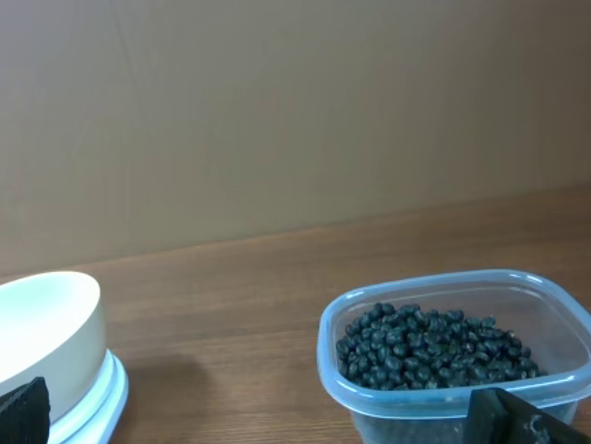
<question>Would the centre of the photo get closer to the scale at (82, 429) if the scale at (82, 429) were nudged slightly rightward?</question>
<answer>Yes</answer>
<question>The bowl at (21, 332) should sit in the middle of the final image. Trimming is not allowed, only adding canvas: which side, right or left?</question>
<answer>Left</answer>
